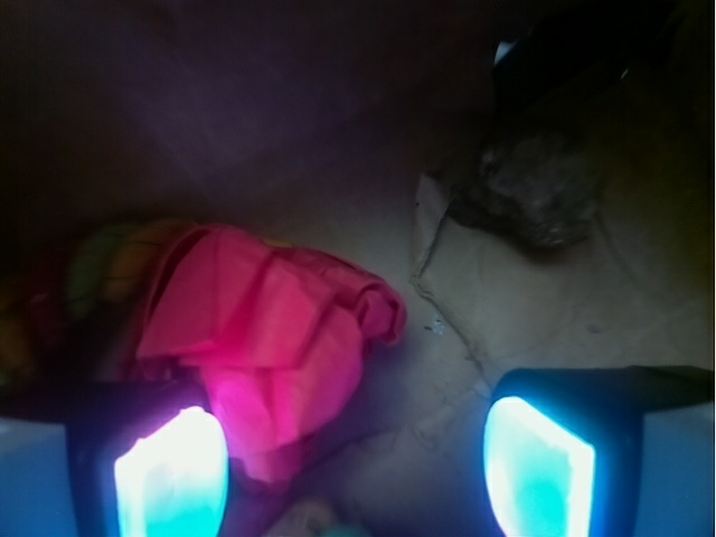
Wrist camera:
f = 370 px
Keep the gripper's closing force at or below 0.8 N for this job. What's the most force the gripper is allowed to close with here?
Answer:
The gripper may close with at most 0.8 N.
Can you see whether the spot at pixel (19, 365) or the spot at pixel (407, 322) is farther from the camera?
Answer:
spot at pixel (407, 322)
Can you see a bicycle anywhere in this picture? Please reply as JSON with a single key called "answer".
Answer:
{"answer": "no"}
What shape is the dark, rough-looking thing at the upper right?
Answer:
An irregular lump
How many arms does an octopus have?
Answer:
Eight arms
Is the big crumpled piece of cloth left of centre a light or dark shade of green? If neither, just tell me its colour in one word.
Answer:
Pink
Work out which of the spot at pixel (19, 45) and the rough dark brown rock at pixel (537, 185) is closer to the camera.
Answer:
spot at pixel (19, 45)
